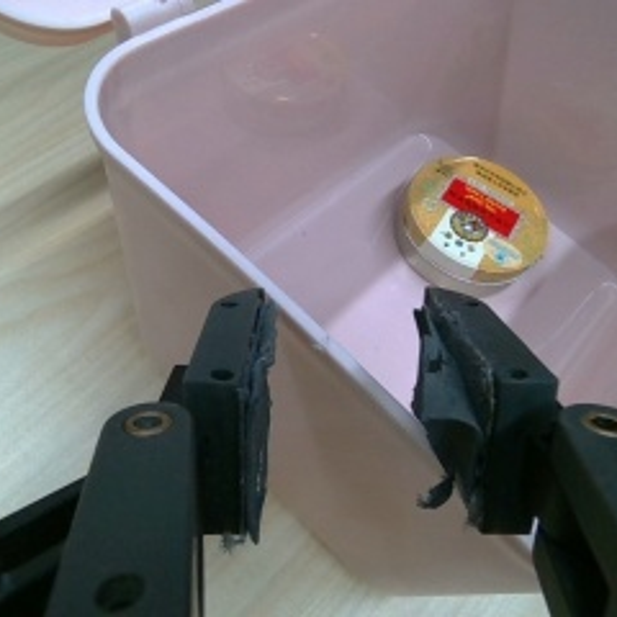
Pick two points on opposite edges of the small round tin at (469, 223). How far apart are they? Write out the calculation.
Actual span ~ 6.9 cm
Opposite edges: (405, 208), (547, 243)
Span in pixels = sqrt((547 - 405)**2 + (243 - 208)**2) = 146 px
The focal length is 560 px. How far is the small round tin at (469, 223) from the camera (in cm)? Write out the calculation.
Distance = focal length * actual span / span in pixels = 560 * 6.9 / 146 = 26.5 cm
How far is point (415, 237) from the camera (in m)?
0.263
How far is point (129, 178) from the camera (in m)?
0.117
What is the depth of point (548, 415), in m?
0.075
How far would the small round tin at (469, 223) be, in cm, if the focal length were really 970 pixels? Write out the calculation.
Distance = focal length * actual span / span in pixels = 970 * 6.9 / 146 = 45.8 cm
